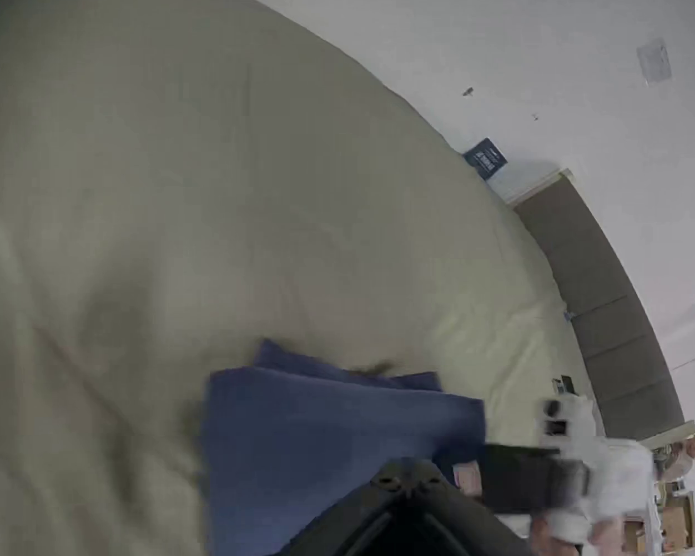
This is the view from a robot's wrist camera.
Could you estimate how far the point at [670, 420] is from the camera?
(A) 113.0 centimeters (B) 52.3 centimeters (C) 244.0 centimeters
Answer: (B) 52.3 centimeters
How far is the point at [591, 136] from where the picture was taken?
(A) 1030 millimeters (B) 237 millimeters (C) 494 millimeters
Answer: (A) 1030 millimeters
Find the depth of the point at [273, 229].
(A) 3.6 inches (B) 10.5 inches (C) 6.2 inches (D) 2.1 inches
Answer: (B) 10.5 inches
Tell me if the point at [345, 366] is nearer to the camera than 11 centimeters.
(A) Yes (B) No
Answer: (B) No
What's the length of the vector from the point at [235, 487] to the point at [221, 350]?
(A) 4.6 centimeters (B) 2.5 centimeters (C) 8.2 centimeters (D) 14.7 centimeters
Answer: (C) 8.2 centimeters
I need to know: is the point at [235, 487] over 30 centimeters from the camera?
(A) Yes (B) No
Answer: (B) No
